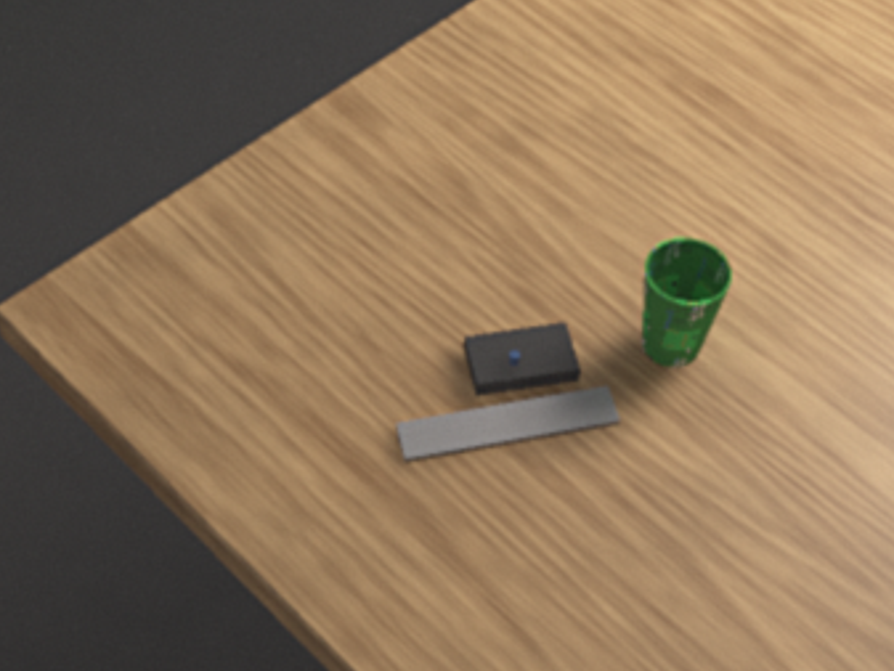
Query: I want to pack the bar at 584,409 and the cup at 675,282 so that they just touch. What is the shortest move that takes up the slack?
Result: 35 mm
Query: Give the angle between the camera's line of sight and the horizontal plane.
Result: 53 deg
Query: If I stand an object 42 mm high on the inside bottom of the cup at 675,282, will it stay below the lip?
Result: yes
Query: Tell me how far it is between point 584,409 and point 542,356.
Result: 40 mm
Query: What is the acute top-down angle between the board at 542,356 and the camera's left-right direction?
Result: 11 deg
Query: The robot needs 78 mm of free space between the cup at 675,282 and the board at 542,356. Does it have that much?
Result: no
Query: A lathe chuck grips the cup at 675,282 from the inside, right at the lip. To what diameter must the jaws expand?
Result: 45 mm
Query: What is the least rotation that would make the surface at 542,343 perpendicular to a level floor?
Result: 90 deg
